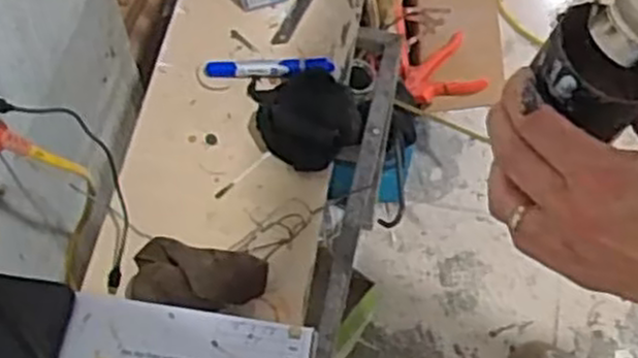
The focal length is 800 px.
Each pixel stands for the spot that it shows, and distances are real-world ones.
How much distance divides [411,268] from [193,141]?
23.70 inches

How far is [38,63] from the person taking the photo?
3.006ft

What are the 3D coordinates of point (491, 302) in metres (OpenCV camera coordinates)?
(0.283, 0.203, 1.301)

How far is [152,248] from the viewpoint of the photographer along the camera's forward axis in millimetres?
751

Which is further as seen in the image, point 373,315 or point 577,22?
point 373,315

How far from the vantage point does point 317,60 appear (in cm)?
86.5

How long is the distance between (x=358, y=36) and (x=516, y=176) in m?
0.57

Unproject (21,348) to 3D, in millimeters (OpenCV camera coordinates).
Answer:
(-399, 227, 1061)

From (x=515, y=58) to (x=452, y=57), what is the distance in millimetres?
426

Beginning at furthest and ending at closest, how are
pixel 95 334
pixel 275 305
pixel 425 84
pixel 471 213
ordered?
pixel 471 213, pixel 425 84, pixel 275 305, pixel 95 334

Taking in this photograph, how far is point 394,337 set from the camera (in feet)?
4.16

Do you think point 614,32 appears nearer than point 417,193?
Yes

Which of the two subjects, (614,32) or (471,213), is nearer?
(614,32)

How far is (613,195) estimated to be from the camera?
14.76 inches

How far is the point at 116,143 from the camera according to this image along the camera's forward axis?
1187 mm

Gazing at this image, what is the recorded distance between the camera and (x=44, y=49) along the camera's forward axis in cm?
92.8

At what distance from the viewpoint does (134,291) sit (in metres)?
0.73

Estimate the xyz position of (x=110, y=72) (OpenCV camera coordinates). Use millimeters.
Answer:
(-295, -151, 1137)

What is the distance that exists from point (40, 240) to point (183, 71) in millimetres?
291

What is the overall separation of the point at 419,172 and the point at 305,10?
1.886 feet

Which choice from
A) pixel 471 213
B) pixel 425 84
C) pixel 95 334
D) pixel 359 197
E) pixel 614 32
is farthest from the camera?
pixel 471 213

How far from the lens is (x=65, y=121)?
996 millimetres

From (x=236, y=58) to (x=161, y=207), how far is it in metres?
0.20
